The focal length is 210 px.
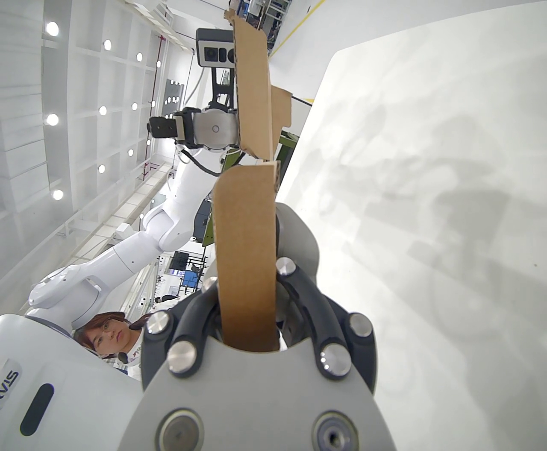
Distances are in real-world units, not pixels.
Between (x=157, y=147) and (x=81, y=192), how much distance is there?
2366mm

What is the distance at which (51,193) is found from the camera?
11.725 feet

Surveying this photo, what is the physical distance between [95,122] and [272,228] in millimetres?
5849

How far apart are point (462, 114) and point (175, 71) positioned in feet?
23.06

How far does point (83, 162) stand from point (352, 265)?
5.74 m

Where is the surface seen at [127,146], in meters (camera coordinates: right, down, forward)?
(-3.818, -1.697, 5.228)

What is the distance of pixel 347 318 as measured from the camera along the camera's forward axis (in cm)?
7.3

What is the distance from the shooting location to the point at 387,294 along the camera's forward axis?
0.23 metres

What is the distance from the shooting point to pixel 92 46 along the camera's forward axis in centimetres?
350.5

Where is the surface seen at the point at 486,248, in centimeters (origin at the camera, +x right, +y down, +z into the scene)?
(17.5, 3.1, 15.1)

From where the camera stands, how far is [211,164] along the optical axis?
1.211 feet

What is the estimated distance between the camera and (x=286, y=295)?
0.08 meters

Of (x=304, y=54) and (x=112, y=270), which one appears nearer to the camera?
(x=112, y=270)

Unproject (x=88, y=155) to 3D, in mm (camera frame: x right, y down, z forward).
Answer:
(-3978, -1190, 4184)

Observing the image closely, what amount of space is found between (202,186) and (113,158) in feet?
19.73

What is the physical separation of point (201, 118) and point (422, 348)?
0.35 meters

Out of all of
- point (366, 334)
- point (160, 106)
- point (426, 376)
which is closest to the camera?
point (366, 334)

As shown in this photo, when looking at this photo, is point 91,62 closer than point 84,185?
Yes

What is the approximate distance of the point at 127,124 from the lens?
5056 millimetres

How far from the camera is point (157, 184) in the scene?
5930mm

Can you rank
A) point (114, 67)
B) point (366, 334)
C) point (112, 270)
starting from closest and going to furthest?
point (366, 334) → point (112, 270) → point (114, 67)

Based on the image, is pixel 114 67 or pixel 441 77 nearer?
pixel 441 77

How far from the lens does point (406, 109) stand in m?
0.26
